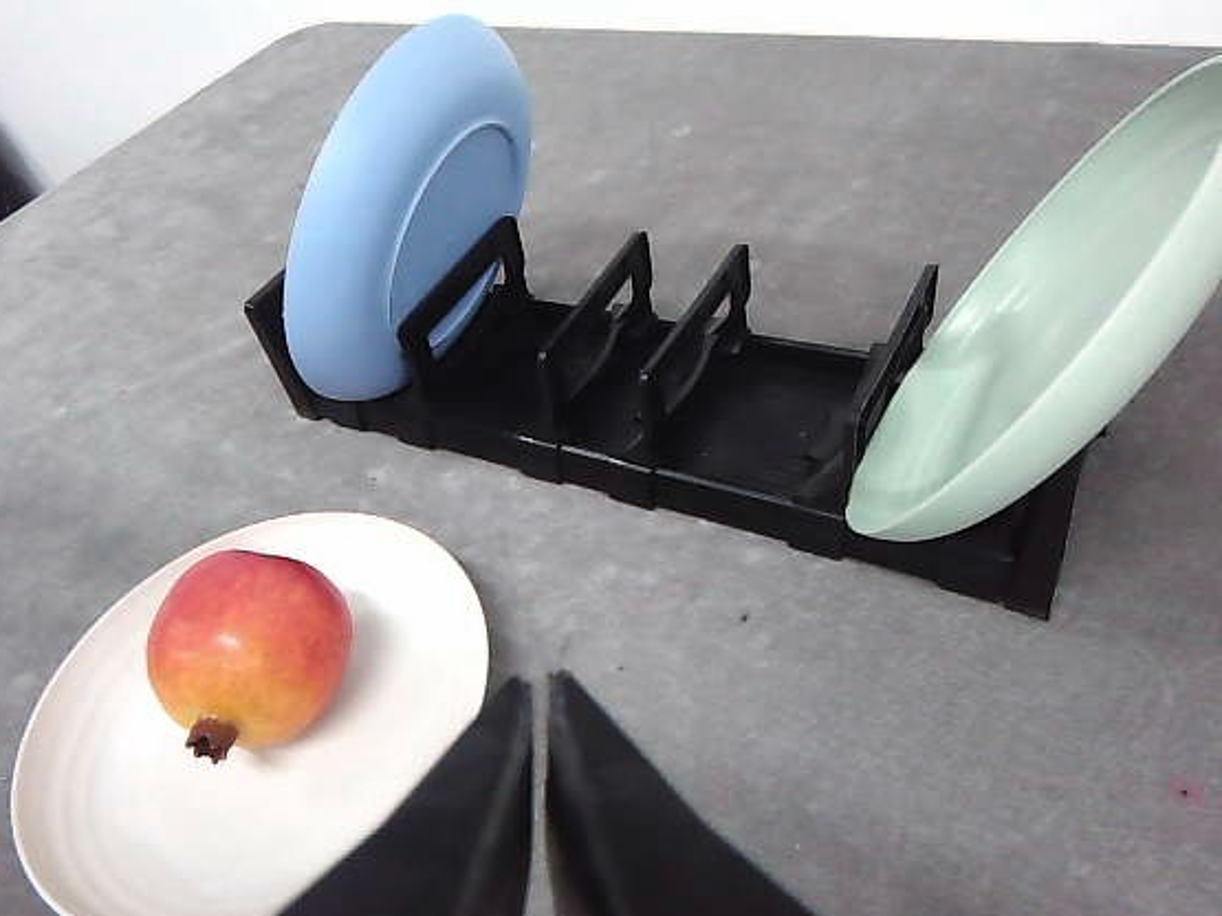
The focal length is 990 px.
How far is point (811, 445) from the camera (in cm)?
46.4
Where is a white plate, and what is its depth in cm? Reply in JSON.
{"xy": [410, 650], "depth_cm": 43.8}
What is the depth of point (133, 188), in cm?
86.7
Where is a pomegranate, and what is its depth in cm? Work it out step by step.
Pixel: (252, 646)
Edges: (192, 566), (307, 727)
Size in pixels = sqrt((307 - 192)^2 + (727 - 566)^2) = 198 px
True size: about 8.0 cm
Depth = focal length * true size / size in pixels = 990 * 8.0 / 198 = 40.0 cm
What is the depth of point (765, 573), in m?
0.427
